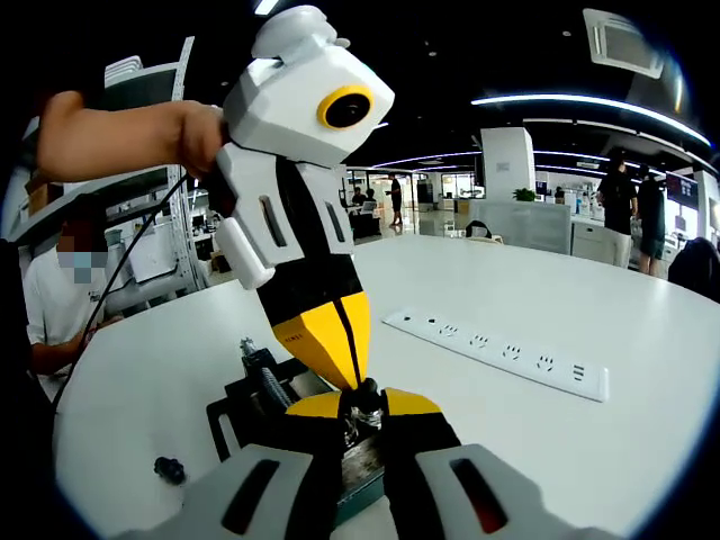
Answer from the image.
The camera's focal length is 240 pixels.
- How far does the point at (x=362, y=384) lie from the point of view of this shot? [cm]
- 11.3 centimeters
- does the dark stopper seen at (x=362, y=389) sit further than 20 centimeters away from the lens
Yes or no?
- no
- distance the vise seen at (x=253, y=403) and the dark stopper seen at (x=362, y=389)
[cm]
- 10.9 centimeters
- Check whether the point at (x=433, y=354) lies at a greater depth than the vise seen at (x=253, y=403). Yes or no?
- yes
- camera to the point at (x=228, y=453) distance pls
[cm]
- 12.1 centimeters
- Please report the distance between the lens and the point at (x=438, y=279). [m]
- 0.455 meters
